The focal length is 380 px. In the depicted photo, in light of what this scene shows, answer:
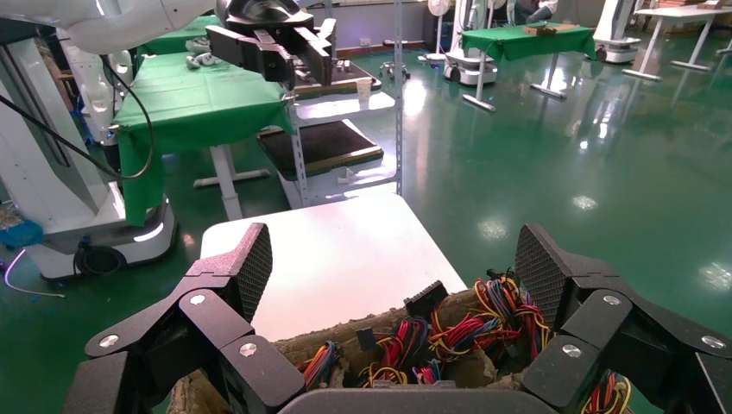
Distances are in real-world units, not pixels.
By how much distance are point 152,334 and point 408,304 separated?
35.7 centimetres

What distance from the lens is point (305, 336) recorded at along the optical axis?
0.409 m

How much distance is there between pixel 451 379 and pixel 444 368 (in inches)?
0.58

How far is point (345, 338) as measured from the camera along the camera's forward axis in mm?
415

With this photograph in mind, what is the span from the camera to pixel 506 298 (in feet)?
1.320

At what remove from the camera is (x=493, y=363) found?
0.409 m

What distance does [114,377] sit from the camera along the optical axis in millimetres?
75

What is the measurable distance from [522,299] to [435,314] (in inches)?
3.76

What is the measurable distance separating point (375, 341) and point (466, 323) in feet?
0.313

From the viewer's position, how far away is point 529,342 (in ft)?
1.298

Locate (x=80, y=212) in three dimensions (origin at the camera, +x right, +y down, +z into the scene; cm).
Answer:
(-121.0, 0.5, 156.6)

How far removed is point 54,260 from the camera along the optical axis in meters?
1.703

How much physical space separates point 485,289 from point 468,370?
8.9 centimetres

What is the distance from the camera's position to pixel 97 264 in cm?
173.0

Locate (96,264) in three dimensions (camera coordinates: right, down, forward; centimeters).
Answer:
(-126.1, 24.6, 172.7)

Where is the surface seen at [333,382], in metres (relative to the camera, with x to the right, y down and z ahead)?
(-0.038, 0.185, 0.405)

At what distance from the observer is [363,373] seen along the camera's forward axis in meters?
0.426
